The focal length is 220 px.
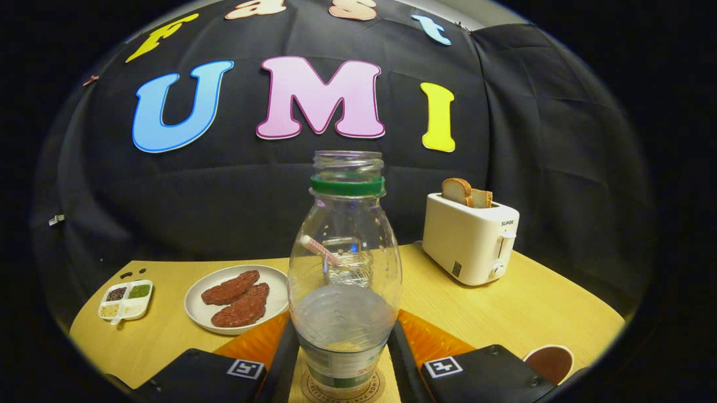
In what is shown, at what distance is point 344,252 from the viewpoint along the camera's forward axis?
8.7cm

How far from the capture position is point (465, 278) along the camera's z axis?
0.34 metres

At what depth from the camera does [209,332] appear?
0.20m

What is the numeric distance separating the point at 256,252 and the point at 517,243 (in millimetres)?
1117

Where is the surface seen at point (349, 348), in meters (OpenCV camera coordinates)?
(-0.004, 0.086, 0.086)

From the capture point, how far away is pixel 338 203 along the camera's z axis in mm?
90

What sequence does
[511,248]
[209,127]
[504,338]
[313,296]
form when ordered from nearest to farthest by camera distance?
[313,296] < [504,338] < [511,248] < [209,127]

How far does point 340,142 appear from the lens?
1.826ft

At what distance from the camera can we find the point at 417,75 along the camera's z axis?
0.64 meters

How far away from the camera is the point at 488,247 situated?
320mm

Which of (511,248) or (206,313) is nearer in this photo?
(206,313)

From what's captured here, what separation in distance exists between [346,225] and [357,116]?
55.5 centimetres

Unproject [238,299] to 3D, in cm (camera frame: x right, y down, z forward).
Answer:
(-20.8, 19.0, 29.5)

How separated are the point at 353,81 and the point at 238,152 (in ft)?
1.29

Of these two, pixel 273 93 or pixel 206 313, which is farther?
pixel 273 93

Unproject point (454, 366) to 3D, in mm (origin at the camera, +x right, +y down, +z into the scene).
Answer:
(41, 74, 55)

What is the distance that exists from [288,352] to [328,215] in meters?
0.09

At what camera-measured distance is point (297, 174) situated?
0.52 meters

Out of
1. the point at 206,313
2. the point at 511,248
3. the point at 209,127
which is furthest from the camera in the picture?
the point at 209,127

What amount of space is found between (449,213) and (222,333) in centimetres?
45.6

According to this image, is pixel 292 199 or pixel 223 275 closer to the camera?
pixel 223 275

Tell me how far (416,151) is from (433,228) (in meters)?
0.33

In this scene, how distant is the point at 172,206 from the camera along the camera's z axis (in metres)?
0.41
